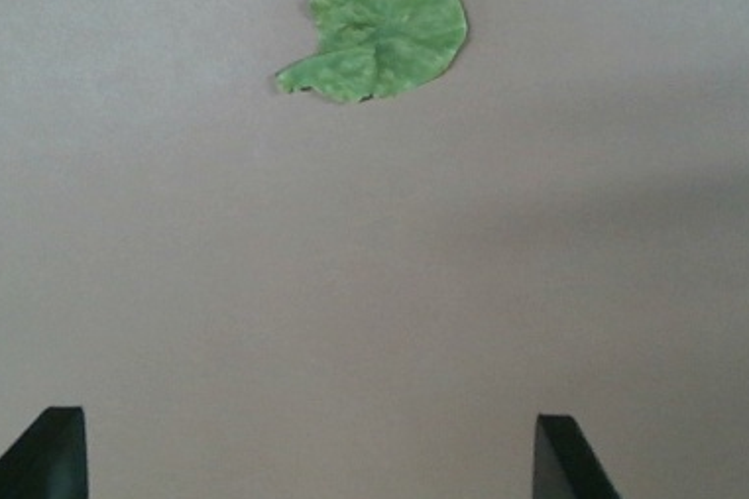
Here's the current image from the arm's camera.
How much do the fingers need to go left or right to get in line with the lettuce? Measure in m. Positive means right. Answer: +0.02
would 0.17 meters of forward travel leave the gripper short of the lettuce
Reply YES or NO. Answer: YES
